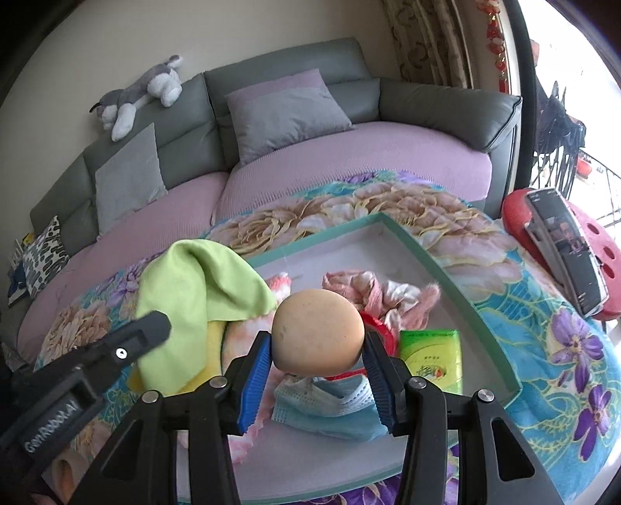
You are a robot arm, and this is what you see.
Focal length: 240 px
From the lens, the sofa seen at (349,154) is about 0.53 m away.
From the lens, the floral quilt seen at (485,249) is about 0.21 m away.
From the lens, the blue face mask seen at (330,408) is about 0.13 m away.
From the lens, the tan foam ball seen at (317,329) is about 0.11 m away.
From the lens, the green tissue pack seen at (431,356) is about 0.14 m away.
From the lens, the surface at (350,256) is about 0.26 m away.
